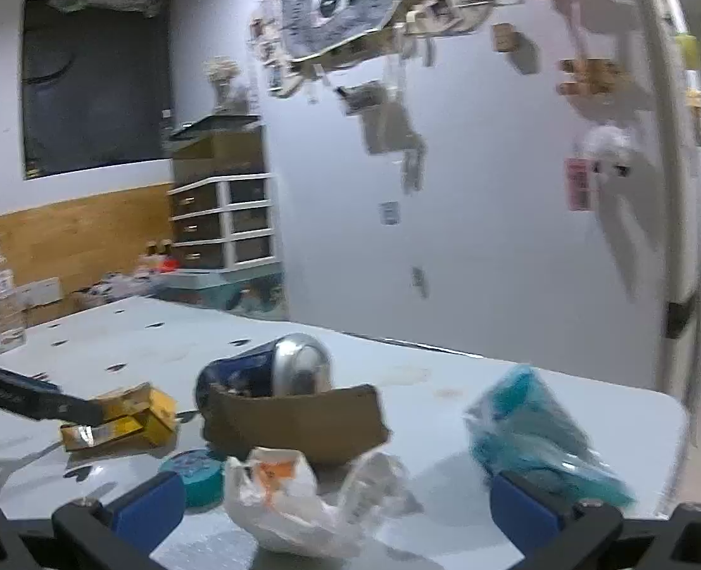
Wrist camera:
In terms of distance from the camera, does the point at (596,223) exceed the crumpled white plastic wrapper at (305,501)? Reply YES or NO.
YES
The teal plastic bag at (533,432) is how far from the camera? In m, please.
0.214 m
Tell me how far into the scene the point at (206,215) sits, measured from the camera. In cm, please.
140.9 cm
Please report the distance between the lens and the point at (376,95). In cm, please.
110.8 cm
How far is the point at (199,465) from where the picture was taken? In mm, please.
276 mm
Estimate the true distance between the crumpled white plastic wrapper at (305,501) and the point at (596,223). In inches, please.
33.0 in
